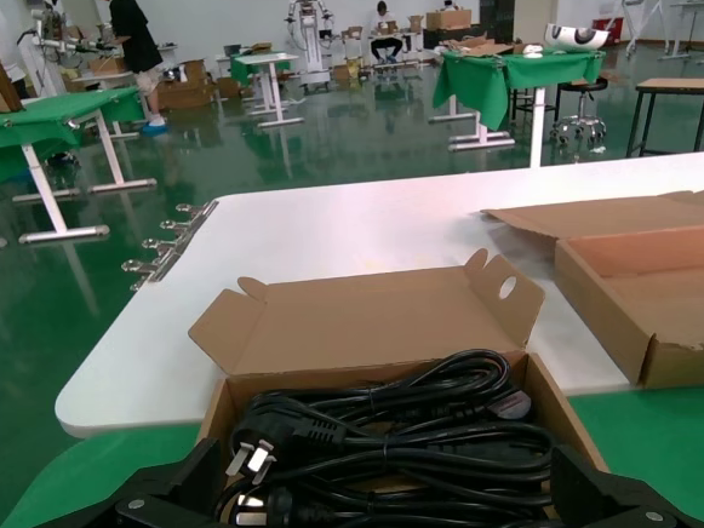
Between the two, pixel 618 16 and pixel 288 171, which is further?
pixel 618 16

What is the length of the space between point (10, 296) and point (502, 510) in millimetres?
2696

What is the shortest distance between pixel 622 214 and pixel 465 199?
0.23m

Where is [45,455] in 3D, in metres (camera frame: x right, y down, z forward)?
(-0.896, 0.562, 1.387)

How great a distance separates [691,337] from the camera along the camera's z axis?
0.41 m

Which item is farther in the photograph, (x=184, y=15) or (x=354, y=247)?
(x=184, y=15)

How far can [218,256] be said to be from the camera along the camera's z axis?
0.66 meters

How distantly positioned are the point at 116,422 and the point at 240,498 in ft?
0.54

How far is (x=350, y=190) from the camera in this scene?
2.747ft

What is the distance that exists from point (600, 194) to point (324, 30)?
6271 mm

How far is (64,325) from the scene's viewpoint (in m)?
2.02

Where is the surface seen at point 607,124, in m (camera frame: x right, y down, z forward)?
(2.045, -1.119, 3.737)

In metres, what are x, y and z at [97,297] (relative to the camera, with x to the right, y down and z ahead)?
(-1.175, 0.154, 2.207)

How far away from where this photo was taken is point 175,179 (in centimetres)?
373.9

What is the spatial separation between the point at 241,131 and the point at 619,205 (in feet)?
16.00

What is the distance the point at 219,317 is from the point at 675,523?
37.9cm

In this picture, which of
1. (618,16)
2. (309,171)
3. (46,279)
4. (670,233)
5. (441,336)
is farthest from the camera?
(618,16)

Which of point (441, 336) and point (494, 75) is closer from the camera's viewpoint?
point (441, 336)

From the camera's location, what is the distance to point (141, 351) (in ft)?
1.57

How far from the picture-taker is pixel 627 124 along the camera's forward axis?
367.4 centimetres

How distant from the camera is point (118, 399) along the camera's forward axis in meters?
0.42

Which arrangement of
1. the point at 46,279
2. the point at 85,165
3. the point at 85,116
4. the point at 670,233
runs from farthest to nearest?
the point at 85,165 → the point at 85,116 → the point at 46,279 → the point at 670,233

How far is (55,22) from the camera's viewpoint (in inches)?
198.58
